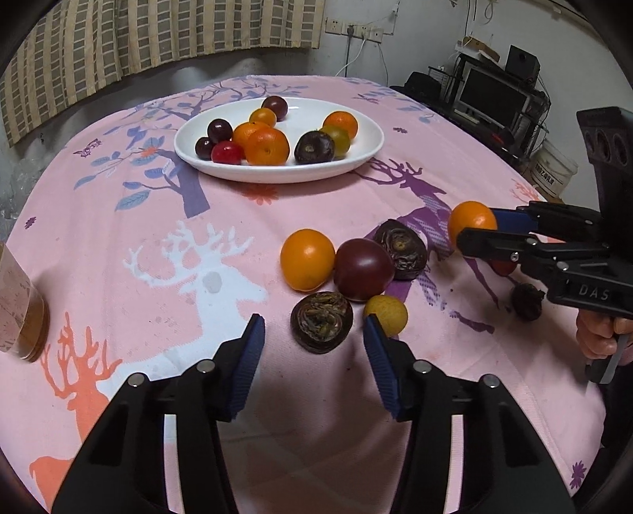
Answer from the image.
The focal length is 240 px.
(1) How much distance separates the camera from pixel (272,455)?
A) 13 centimeters
B) 29 centimeters
C) 9 centimeters
D) 20 centimeters
Solution: C)
(2) Give me the range from the camera to pixel (290,332).
A) 97 centimeters
B) 26 centimeters
C) 14 centimeters
D) 51 centimeters
Solution: C)
(3) Depth to pixel (320,88), please.
A) 77 centimeters
B) 30 centimeters
C) 48 centimeters
D) 19 centimeters
Solution: C)
(4) Pixel (290,332) to pixel (393,210), how far?
A) 9 centimeters
B) 25 centimeters
C) 42 centimeters
D) 14 centimeters
Solution: D)
(5) Tell me how far into the scene pixel (393,210) sits, measured from the camera.
A) 12 centimeters
B) 21 centimeters
Solution: B)
(6) how far away is pixel (431,391) from the camera in this shot
A) 11 centimeters
B) 6 centimeters
Solution: B)
(7) Which object has the greater depth, pixel (158,374) or pixel (230,121)?
A) pixel (158,374)
B) pixel (230,121)
Solution: B)
(8) How far off is pixel (158,374) from pixel (272,455)?
A) 14 centimeters
B) 8 centimeters
Solution: B)
